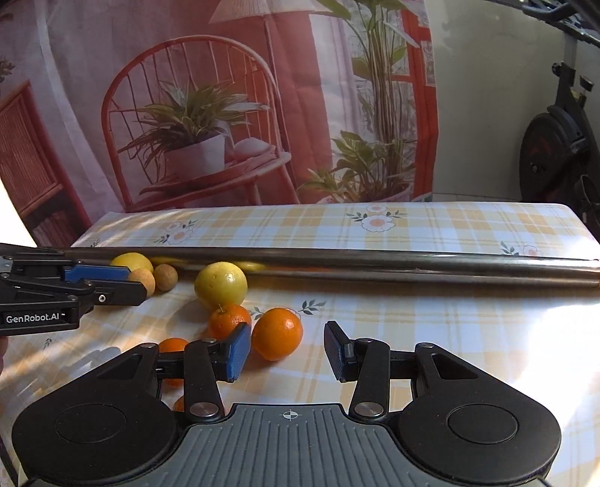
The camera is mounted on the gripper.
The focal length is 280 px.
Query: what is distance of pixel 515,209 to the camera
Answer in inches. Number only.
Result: 11.0
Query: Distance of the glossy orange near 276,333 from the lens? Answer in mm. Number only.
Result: 189
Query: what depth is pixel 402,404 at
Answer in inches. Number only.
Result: 5.9
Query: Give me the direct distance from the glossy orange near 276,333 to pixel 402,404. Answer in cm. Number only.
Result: 9.8
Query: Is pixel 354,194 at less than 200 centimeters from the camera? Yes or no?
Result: Yes
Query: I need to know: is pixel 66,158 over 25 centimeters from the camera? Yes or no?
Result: Yes
